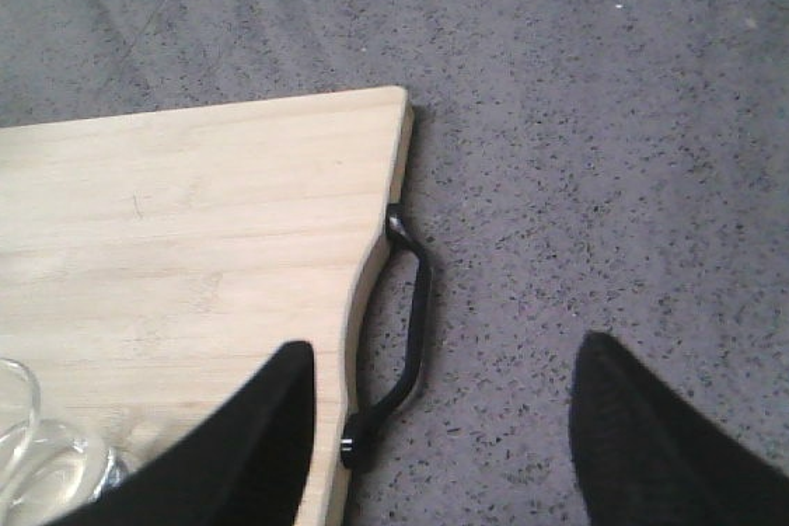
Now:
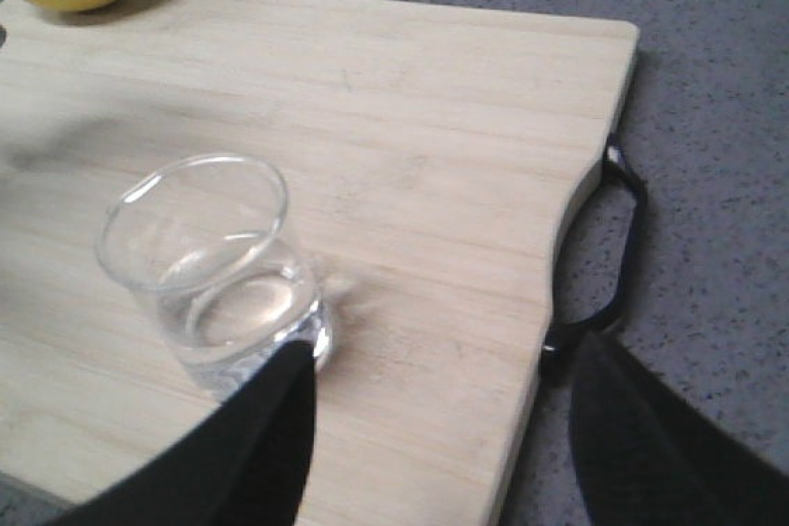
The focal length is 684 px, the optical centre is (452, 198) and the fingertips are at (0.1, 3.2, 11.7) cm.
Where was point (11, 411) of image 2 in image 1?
out of view
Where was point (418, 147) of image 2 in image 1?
[212, 264]
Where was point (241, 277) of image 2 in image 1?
[32, 467]
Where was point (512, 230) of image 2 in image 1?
[305, 330]
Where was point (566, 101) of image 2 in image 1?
[346, 181]
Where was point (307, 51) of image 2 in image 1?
[96, 184]
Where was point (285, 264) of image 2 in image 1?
[76, 439]
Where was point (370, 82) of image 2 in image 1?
[161, 203]
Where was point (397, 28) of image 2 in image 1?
[183, 139]
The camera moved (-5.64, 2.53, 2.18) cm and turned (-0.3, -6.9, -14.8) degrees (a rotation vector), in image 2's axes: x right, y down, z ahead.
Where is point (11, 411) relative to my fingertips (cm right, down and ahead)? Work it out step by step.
Same point in image 1: out of view, so can't triangulate
Estimated depth ≈ 21.4 cm
Right of the camera ≈ -13.6 cm
Down from the camera ≈ 6.6 cm
Offset = (right, down, depth) − fingertips = (-13.6, 6.6, 21.4) − (0.1, 3.2, 11.7) = (-13.7, 3.4, 9.7) cm
Would the fingertips close on that exact spot? no
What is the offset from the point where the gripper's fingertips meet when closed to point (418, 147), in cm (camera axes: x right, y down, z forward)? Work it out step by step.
Same point in image 1: (212, 264)
Lens distortion: small
Without the rotation = (212, 264) rotated by (0.3, 6.9, 14.8) degrees = (292, 207)
Disparity in x = 292 − 418 = -126 px
Pixels from centre = 292 − 452 = -160 px
Depth = (focal length × move right − pixels from centre × move ahead) / disparity = (684 × (-5.64) − (-160) × 2.18) / (-126) = (-3857.76 − (-348.8)) / (-126) = -3508.96 / (-126) = 27.8 cm
Right of the camera = (x − centre x) × depth / focal length = (418 − 452) × 27.8 / 684 = -1.4 cm
Down from the camera = (y − centre y) × depth / focal length = (147 − 198) × 27.8 / 684 = -2.1 cm
Offset = (right, down, depth) − fingertips = (-1.4, -2.1, 27.8) − (0.1, 3.2, 11.7) = (-1.5, -5.3, 16.1) cm
Would the fingertips close on that exact spot? no
